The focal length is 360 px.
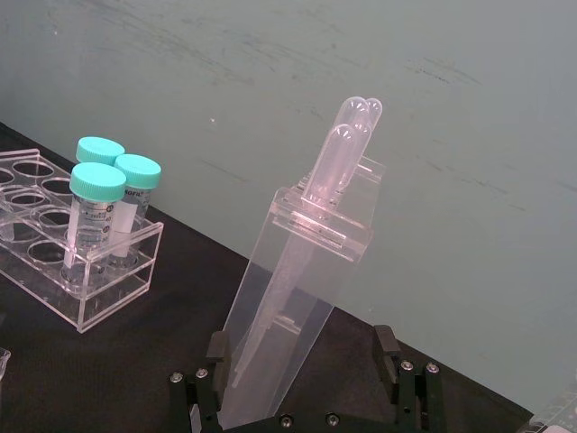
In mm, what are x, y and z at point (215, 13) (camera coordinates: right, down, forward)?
(-129, -368, 637)

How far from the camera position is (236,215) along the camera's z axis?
770 mm

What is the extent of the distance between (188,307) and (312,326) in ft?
0.673

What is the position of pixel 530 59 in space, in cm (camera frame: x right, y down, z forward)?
(35.2, -22.9, 50.9)

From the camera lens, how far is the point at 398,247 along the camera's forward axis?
674 mm

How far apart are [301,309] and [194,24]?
0.659 metres

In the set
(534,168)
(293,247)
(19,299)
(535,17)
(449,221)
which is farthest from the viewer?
(449,221)

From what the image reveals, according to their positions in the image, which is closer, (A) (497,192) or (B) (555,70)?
(B) (555,70)

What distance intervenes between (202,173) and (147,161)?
0.480 m

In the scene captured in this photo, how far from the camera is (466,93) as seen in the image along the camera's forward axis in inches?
21.59

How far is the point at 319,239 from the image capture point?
6.08 inches

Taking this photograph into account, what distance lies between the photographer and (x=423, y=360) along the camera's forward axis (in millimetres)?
391

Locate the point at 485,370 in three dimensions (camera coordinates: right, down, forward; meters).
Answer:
(0.394, 0.304, 0.699)

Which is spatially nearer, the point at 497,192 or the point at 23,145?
the point at 23,145

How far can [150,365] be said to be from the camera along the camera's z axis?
27.4 centimetres

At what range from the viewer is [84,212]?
246 mm

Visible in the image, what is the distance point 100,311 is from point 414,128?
52.4cm

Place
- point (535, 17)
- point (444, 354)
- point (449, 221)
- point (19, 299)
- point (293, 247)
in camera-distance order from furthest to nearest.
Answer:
point (444, 354)
point (449, 221)
point (535, 17)
point (19, 299)
point (293, 247)

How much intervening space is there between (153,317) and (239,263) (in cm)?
13.4

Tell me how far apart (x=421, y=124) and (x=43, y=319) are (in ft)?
1.859

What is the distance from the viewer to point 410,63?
22.05 inches

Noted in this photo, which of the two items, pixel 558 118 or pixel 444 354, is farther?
pixel 444 354

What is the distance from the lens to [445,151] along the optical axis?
0.586m
